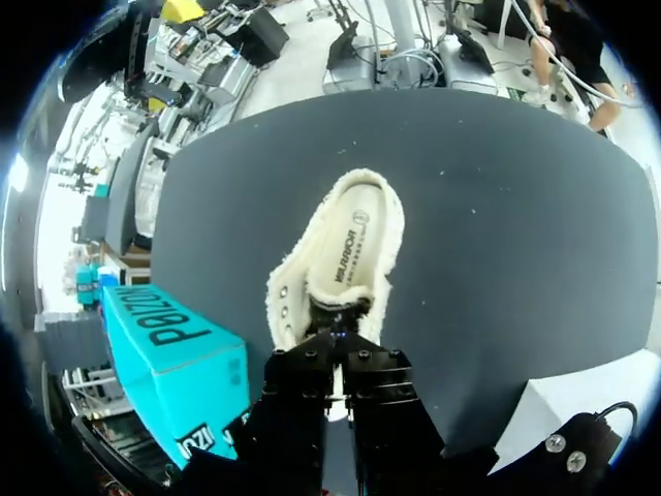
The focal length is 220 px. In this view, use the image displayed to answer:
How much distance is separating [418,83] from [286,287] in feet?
3.573

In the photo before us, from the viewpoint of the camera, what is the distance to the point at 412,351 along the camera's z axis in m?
0.205

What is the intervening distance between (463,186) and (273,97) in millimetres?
1681

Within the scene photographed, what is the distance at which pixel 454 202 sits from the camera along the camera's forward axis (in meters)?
0.197

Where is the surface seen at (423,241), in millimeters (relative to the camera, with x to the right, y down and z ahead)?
(88, -13, 209)

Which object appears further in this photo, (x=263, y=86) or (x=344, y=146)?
(x=263, y=86)

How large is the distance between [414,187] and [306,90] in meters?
1.464

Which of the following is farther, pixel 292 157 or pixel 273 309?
pixel 292 157

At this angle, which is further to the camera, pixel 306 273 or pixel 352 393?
pixel 306 273

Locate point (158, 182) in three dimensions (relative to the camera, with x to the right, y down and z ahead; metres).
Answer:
(-2.283, -0.919, 1.996)

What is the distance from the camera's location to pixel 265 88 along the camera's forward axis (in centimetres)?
134.7

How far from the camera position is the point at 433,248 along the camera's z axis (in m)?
0.205

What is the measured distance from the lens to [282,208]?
0.273 m

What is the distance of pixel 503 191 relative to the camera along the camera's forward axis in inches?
6.94

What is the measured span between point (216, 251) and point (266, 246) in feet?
0.367

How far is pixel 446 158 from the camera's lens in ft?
0.659

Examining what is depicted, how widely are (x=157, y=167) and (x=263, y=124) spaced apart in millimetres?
2920

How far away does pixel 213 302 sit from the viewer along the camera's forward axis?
1.041ft

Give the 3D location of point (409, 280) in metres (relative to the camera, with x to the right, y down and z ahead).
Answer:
(0.074, 0.027, 0.212)

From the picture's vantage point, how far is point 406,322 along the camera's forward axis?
8.29 inches

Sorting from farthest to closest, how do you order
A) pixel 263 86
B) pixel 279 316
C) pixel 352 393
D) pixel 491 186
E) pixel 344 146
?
pixel 263 86 → pixel 344 146 → pixel 491 186 → pixel 279 316 → pixel 352 393

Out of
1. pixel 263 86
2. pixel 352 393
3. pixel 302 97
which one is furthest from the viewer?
pixel 263 86

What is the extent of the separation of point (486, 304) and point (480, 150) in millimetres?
168
